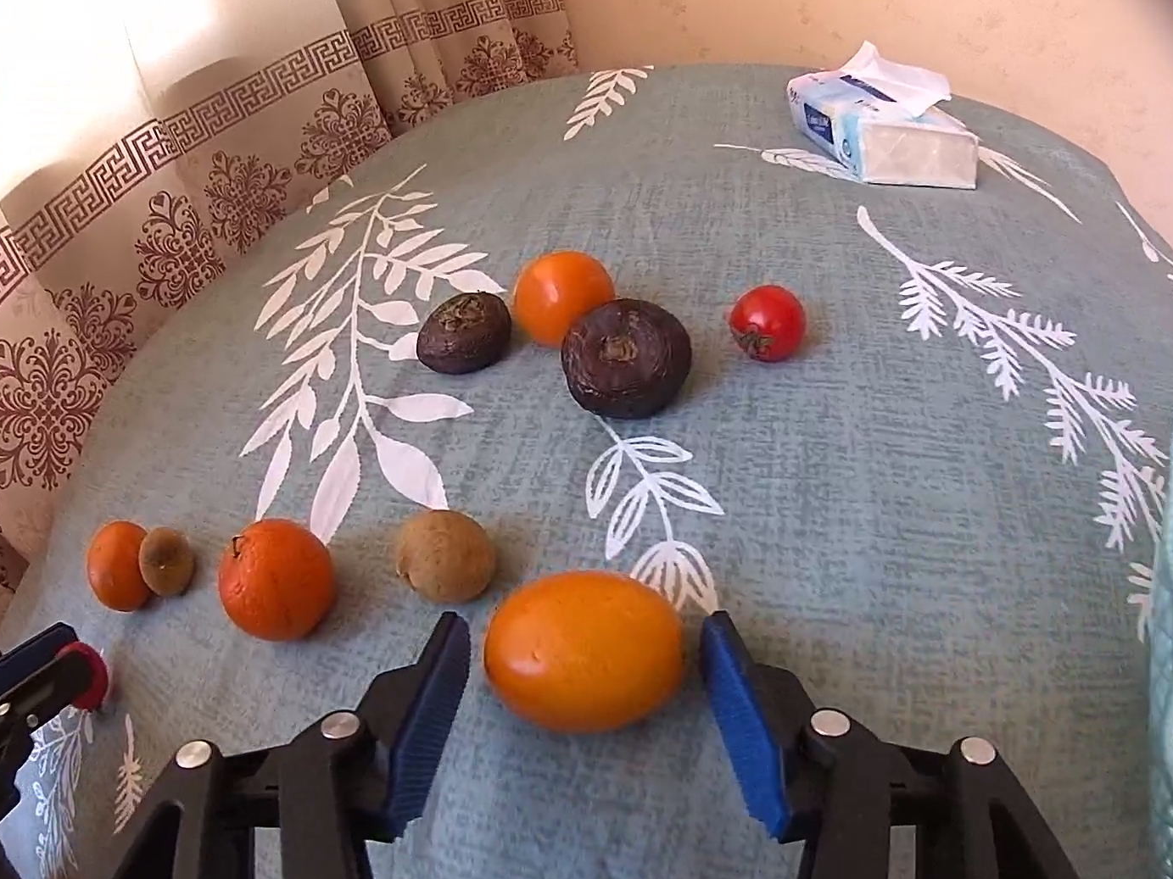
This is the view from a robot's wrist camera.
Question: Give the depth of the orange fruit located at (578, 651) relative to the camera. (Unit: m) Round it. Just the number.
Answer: 0.10

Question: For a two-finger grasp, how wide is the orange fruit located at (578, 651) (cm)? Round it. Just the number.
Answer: 4

